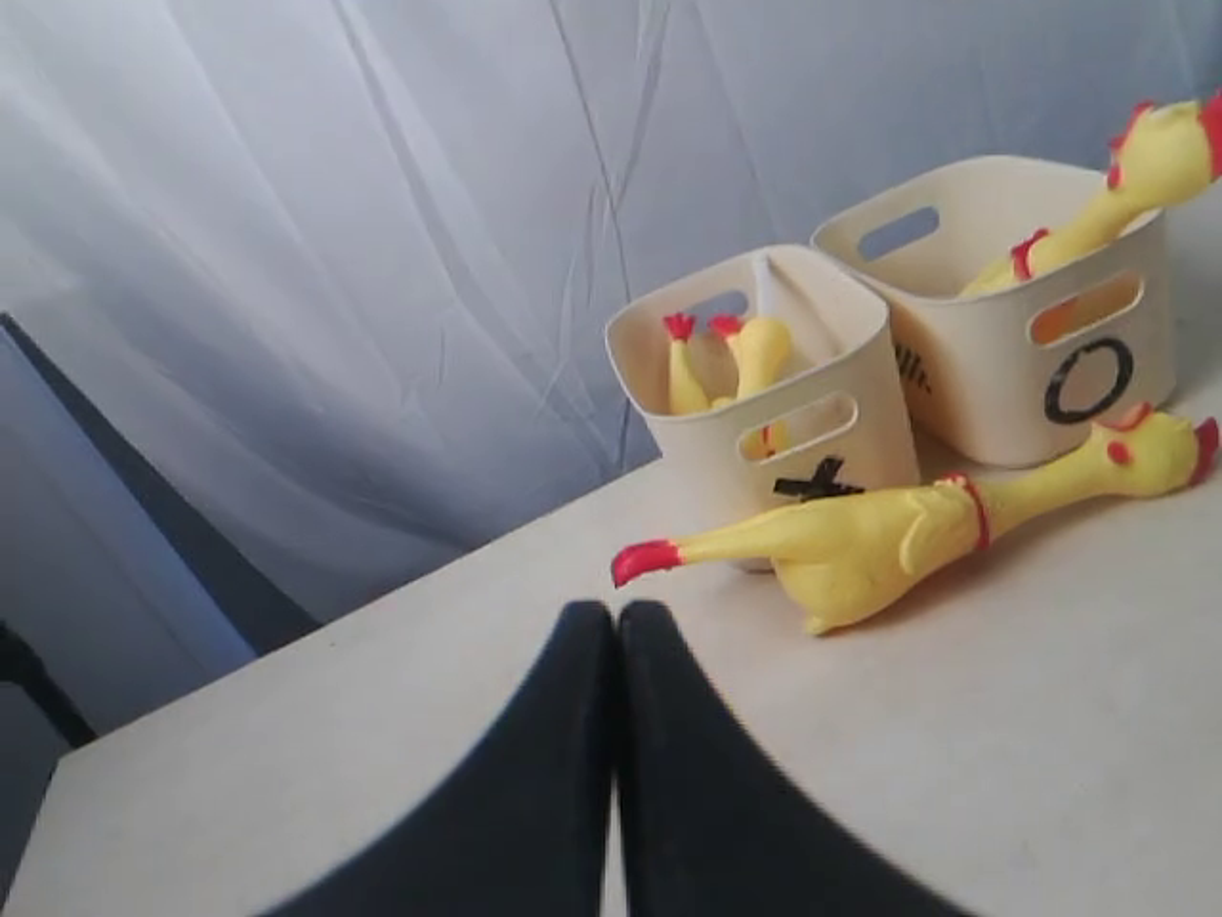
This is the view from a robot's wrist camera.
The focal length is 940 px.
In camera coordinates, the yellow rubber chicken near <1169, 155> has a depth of 501 mm.
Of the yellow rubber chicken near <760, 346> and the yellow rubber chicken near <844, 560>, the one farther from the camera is the yellow rubber chicken near <760, 346>.
